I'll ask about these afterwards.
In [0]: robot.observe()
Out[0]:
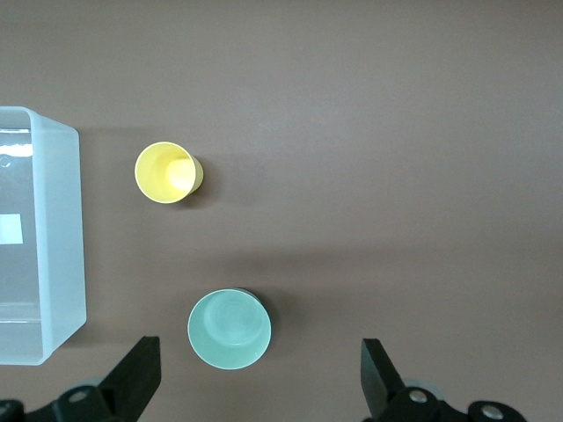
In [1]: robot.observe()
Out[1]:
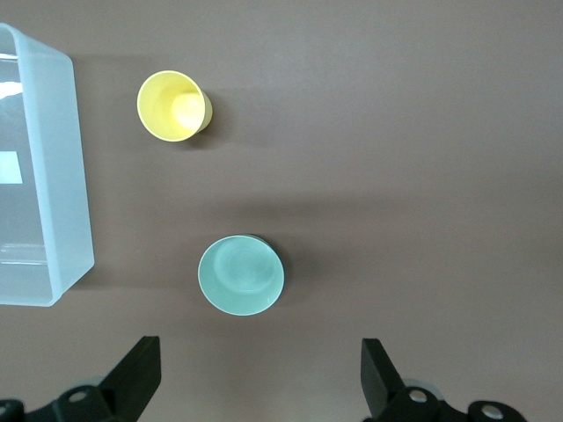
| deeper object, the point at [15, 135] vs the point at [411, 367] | point at [411, 367] |
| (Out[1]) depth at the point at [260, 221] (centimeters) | 49.8 |
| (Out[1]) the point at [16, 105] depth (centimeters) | 46.1 |
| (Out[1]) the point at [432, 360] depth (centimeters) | 55.0 |
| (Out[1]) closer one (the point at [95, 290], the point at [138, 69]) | point at [138, 69] |
